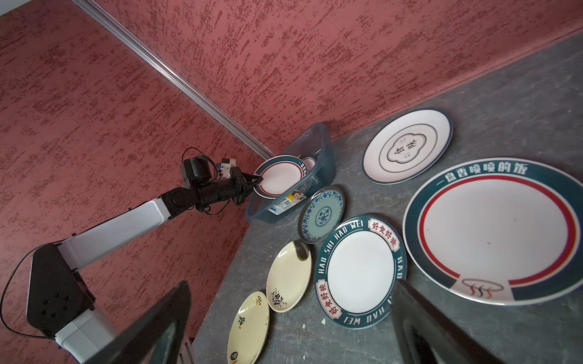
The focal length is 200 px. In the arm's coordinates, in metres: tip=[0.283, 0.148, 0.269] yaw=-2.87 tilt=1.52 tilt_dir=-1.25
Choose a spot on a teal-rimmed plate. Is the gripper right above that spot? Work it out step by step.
Teal-rimmed plate: at (492, 220)
Going straight down, the gripper lands: below the image
Offset right in the image ≈ 0.120 m
Offset up in the image ≈ 0.137 m
Image right, in the arm's axes = (cos(yaw), sin(yaw)) = (cos(-2.87), sin(-2.87)) = (-0.963, -0.268)
Image up, in the arm's axes = (-sin(yaw), cos(yaw)) = (0.268, -0.963)
Move = offset right · image right + offset up · image up = 0.120 · (-0.963, -0.268) + 0.137 · (0.268, -0.963) = (-0.079, -0.164) m
New position = tip + move = (0.283, 0.148) + (-0.079, -0.164) = (0.204, -0.016) m
Length of the move = √((-0.079)² + (-0.164)²) = 0.182 m
Lined up (within 0.02 m)? 0.182 ≥ 0.02, so no
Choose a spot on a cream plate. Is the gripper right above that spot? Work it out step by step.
Cream plate: at (288, 277)
Going straight down, the gripper lands: below the image
Offset right in the image ≈ -0.250 m
Offset up in the image ≈ 0.248 m
Image right, in the arm's axes = (cos(yaw), sin(yaw)) = (cos(-2.87), sin(-2.87)) = (-0.963, -0.268)
Image up, in the arm's axes = (-sin(yaw), cos(yaw)) = (0.268, -0.963)
Move = offset right · image right + offset up · image up = -0.250 · (-0.963, -0.268) + 0.248 · (0.268, -0.963) = (0.307, -0.172) m
New position = tip + move = (0.283, 0.148) + (0.307, -0.172) = (0.590, -0.024) m
Length of the move = √(0.307² + (-0.172)²) = 0.352 m
Lined up (within 0.02 m)? 0.352 ≥ 0.02, so no
